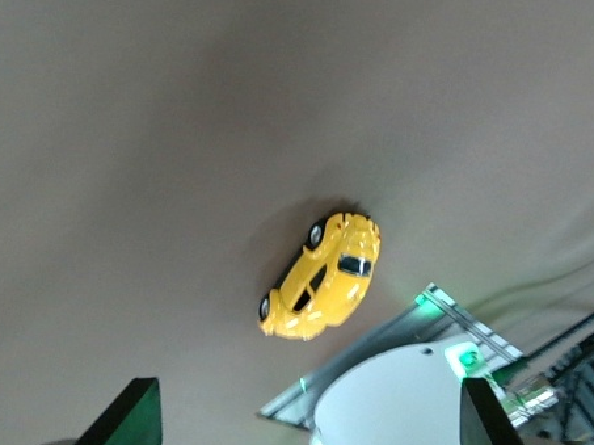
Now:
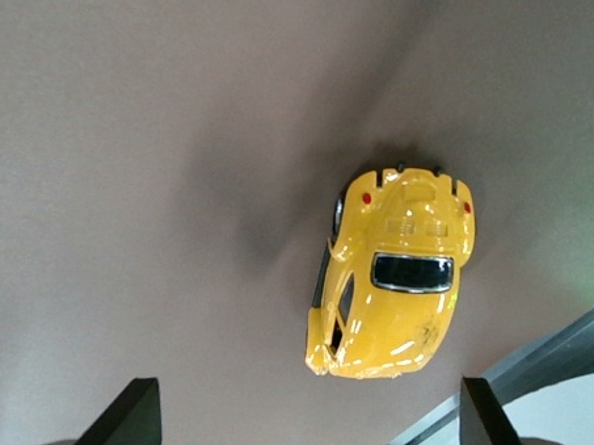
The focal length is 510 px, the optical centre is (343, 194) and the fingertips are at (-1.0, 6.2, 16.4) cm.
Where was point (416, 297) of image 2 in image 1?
[355, 279]
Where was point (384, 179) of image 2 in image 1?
[345, 217]
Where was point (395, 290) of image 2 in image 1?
[348, 274]
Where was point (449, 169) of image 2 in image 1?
[371, 217]
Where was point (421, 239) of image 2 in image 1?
[361, 250]
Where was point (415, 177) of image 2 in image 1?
[359, 219]
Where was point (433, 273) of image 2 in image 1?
[364, 268]
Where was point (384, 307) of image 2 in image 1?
[340, 283]
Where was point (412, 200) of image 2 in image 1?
[359, 229]
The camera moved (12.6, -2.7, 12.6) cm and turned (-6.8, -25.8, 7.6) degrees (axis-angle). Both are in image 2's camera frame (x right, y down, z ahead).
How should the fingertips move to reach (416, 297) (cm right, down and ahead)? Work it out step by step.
Same point in image 1: (355, 279)
Lens distortion: small
Without the rotation = (355, 279) rotated by (6.8, 25.8, -7.6) degrees = (611, 204)
Disparity in x = 611 - 416 = 195 px
Pixels from centre = 611 - 343 = 268 px
Depth = (focal length × move right - pixels from centre × move ahead) / disparity = (510 × 12.6 - 268 × 12.6) / 195 = (6426 - 3376.8) / 195 = 3049.2 / 195 = 15.6 cm
Right of the camera = (x - centre x) × depth / focal length = (416 - 343) × 15.6 / 510 = 2.2 cm
Down from the camera = (y - centre y) × depth / focal length = (297 - 194) × 15.6 / 510 = 3.2 cm
From the fingertips = (right, down, depth) - fingertips = (2.2, 3.2, 15.6) - (-1.0, 6.2, 16.4) = (3.2, -3.0, -0.8) cm
Between the fingers? no
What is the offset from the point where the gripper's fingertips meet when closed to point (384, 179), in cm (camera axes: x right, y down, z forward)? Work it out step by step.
Same point in image 1: (345, 217)
Lens distortion: small
Without the rotation = (345, 217) rotated by (6.8, 25.8, -7.6) degrees = (591, 137)
Disparity in x = 591 - 384 = 207 px
Pixels from centre = 591 - 343 = 248 px
Depth = (focal length × move right - pixels from centre × move ahead) / disparity = (510 × 12.6 - 248 × 12.6) / 207 = (6426 - 3124.8) / 207 = 3301.2 / 207 = 15.9 cm
Right of the camera = (x - centre x) × depth / focal length = (384 - 343) × 15.9 / 510 = 1.3 cm
Down from the camera = (y - centre y) × depth / focal length = (179 - 194) × 15.9 / 510 = -0.5 cm
From the fingertips = (right, down, depth) - fingertips = (1.3, -0.5, 15.9) - (-1.0, 6.2, 16.4) = (2.3, -6.7, -0.5) cm
Between the fingers? no
